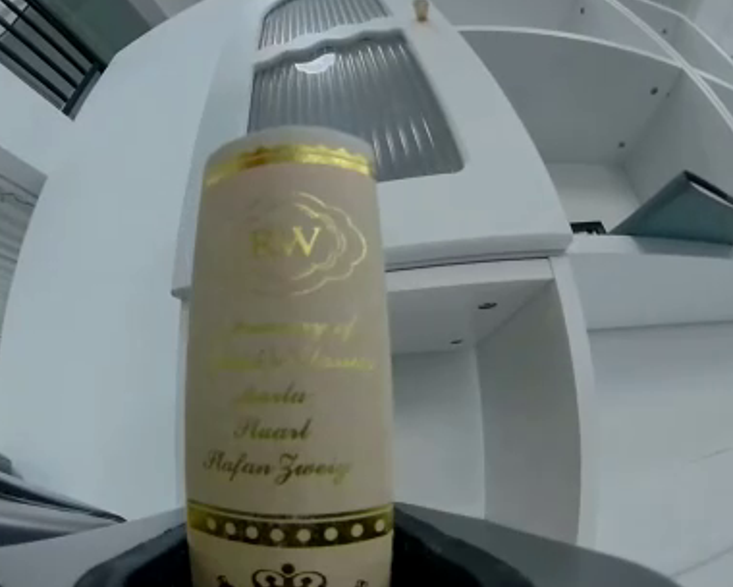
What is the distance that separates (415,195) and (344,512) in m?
0.193

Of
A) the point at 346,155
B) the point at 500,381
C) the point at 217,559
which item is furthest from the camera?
the point at 500,381

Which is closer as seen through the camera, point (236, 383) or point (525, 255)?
point (236, 383)

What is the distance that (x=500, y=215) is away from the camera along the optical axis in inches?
7.51

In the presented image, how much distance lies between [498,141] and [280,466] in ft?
0.822

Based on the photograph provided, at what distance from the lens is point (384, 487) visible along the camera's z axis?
0.207 feet

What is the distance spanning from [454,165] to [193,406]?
0.735 ft

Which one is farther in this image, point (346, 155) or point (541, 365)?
point (541, 365)

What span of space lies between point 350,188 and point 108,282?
0.511 m

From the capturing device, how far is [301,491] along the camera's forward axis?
0.051 m

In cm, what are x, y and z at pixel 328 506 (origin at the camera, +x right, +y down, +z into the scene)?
(-0.7, 4.6, 5.2)

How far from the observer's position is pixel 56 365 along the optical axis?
298mm

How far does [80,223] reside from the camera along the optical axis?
0.407m

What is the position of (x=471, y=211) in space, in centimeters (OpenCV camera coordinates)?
(6.9, -5.5, 19.4)

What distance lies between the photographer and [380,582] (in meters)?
0.052

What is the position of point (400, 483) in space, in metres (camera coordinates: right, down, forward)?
(0.054, 0.247, 0.336)

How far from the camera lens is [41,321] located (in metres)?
0.307

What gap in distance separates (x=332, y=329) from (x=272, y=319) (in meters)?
0.014

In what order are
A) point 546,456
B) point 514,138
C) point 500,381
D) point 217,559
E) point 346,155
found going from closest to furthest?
point 217,559
point 346,155
point 546,456
point 514,138
point 500,381

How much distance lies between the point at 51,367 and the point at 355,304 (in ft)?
1.810

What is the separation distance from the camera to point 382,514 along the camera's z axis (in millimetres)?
60

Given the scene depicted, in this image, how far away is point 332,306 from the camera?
2.70 inches
